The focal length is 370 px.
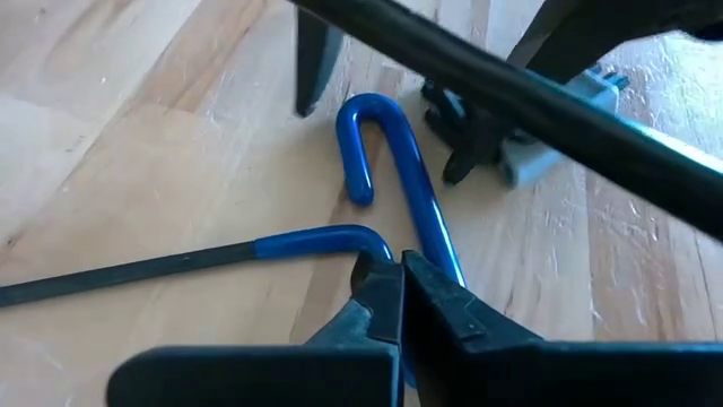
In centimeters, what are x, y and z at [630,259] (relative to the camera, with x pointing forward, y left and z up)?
(12.3, -8.9, -1.8)

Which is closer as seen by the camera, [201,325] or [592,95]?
[201,325]

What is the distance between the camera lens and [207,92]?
14.5 cm

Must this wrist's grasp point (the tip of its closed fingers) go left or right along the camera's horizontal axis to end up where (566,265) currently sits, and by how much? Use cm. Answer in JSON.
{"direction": "right", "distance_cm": 5.5}

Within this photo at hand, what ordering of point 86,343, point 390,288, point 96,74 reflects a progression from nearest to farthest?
point 390,288, point 86,343, point 96,74

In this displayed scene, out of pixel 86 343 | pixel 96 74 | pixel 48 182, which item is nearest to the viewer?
pixel 86 343

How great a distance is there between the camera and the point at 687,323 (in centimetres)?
11.4

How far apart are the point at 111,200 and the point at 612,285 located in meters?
0.167

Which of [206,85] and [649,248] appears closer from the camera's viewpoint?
[649,248]

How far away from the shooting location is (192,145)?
13.3 centimetres

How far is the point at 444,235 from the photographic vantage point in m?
0.118

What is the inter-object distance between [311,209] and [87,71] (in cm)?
11.1

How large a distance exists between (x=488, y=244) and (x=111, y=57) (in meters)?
0.167

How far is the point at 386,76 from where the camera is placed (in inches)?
6.12

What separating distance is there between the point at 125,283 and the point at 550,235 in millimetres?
136

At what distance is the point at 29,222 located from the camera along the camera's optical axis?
0.115 m

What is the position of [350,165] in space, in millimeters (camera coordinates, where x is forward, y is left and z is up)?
(128, 6, 14)

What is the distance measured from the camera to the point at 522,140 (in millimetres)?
132

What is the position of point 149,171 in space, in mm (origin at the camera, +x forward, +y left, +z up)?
(126, 76, 12)

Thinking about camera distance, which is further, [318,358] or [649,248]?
[649,248]

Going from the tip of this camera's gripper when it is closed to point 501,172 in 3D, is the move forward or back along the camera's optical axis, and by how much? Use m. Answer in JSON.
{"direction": "forward", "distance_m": 0.027}

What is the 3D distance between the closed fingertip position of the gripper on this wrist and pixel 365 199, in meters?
0.028

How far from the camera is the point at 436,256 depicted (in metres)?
0.115

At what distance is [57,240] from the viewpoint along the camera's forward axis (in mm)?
113

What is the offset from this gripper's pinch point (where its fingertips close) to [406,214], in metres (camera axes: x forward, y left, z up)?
(0.016, -0.002, 0.015)

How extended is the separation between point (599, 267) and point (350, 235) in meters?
0.083

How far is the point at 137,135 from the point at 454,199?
0.386 ft
